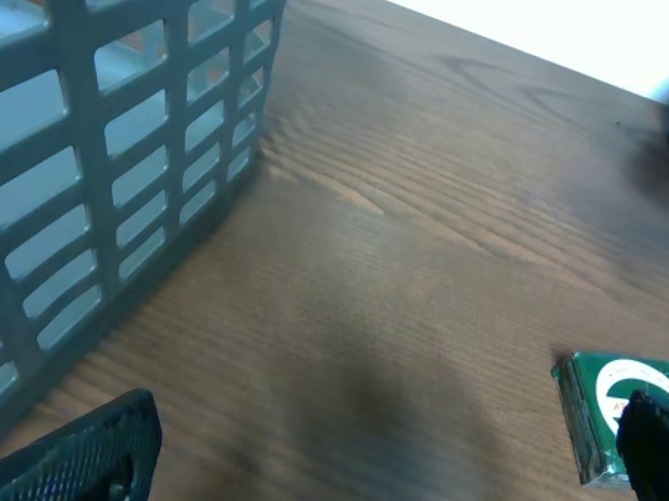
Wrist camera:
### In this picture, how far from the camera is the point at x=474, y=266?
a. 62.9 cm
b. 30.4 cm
b

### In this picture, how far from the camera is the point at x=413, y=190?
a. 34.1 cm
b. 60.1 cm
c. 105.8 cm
a

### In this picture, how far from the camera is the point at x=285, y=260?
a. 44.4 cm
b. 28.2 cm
b

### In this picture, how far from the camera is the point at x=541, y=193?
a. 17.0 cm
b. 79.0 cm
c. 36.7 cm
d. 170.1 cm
c

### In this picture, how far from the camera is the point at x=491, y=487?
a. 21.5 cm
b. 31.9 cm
a

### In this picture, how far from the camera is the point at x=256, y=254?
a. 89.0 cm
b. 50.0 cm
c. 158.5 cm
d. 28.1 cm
d

